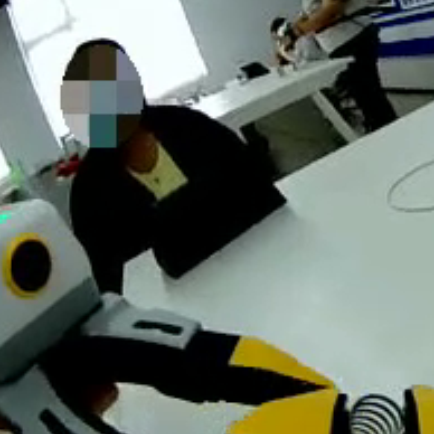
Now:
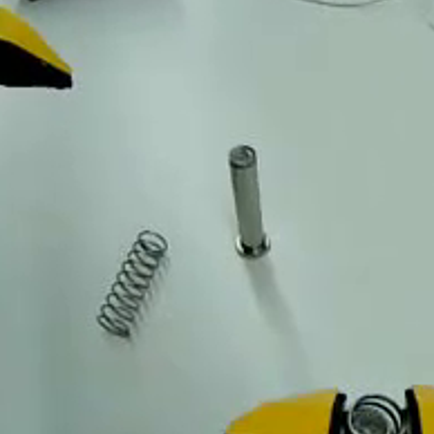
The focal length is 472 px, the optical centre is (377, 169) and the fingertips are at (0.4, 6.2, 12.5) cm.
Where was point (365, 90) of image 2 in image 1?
out of view
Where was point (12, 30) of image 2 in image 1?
[261, 355]
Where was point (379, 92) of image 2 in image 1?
out of view
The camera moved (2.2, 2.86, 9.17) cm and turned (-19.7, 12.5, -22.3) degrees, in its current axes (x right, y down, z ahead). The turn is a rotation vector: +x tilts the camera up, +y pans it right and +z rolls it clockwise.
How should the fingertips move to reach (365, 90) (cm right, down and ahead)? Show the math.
Same point in image 1: out of view, so can't triangulate
Depth ≈ 34.0 cm
Right of the camera = (x - centre x) × depth / focal length = (365 - 377) × 34.0 / 472 = -0.9 cm
Down from the camera = (y - centre y) × depth / focal length = (90 - 169) × 34.0 / 472 = -5.7 cm
From the fingertips = (right, down, depth) - fingertips = (-0.9, -5.7, 34.0) - (0.4, 6.2, 12.5) = (-1.3, -11.9, 21.5) cm
Is that point where the fingertips would close? no
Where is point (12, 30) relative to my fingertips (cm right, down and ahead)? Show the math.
Same point in image 1: (261, 355)
Lens distortion: too large to triangulate
Depth ≈ 14.0 cm
Right of the camera ≈ -14.5 cm
Down from the camera ≈ -5.5 cm
From the fingertips = (right, down, depth) - fingertips = (-14.5, -5.5, 14.0) - (0.4, 6.2, 12.5) = (-14.9, -11.7, 1.5) cm
Is that point where the fingertips would close? no
